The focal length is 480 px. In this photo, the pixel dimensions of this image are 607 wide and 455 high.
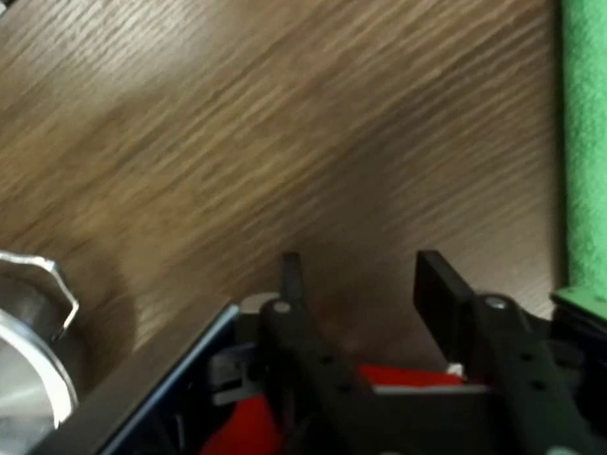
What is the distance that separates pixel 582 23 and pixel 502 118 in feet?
0.12

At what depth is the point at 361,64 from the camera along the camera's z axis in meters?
0.17

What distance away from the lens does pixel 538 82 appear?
17.3 centimetres

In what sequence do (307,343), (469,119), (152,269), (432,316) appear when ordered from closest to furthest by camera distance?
(307,343), (432,316), (469,119), (152,269)

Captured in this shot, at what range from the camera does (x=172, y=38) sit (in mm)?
168

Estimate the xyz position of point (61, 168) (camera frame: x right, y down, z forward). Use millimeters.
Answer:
(-95, -23, 184)

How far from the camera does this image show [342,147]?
0.18 metres

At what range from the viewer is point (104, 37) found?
0.551ft

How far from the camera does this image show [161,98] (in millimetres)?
175

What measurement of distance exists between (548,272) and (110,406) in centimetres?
17.5

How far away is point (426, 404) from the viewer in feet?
0.30

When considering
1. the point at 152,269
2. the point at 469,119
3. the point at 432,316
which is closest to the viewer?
the point at 432,316

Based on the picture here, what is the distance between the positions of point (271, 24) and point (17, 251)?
0.451ft

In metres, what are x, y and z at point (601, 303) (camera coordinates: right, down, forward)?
(0.075, 0.019, 0.124)

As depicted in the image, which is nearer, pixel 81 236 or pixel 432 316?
pixel 432 316

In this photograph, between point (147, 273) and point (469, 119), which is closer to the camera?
point (469, 119)

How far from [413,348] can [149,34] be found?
163 millimetres

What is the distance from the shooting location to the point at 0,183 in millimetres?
186

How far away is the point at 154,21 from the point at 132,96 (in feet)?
0.09

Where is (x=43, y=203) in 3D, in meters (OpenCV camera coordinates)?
(-0.104, -0.009, 0.189)

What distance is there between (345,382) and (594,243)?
138mm

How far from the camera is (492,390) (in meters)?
0.10
